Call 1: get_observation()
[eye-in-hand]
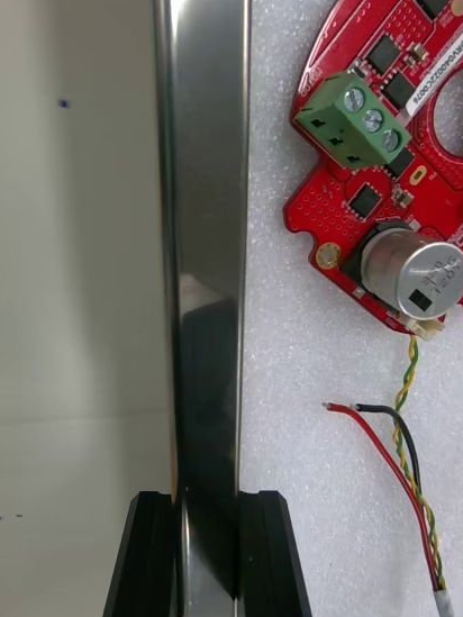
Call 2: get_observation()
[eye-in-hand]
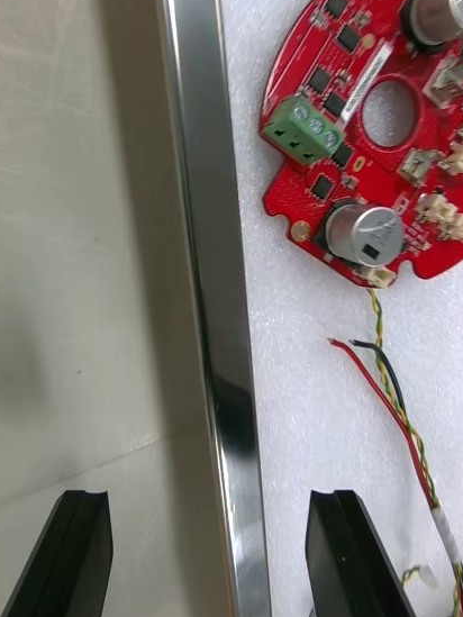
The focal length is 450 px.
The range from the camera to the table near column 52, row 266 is 11.2 centimeters.
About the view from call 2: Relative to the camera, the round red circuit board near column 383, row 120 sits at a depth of 14.5 centimeters.
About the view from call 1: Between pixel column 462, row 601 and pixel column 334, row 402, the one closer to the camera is pixel column 334, row 402.
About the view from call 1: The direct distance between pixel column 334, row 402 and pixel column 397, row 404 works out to 2.7 centimeters.
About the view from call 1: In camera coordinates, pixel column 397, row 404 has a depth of 17.4 centimeters.
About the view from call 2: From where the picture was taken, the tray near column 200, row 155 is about 10.1 centimeters away.
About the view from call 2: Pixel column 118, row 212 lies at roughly 11.6 centimeters from the camera.
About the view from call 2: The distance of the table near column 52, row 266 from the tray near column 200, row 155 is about 4.8 centimeters.
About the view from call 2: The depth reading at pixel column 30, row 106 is 9.9 centimeters.
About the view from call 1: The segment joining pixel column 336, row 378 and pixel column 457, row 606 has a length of 19.1 centimeters.
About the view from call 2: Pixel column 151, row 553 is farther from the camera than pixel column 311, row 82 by 3.1 centimeters.
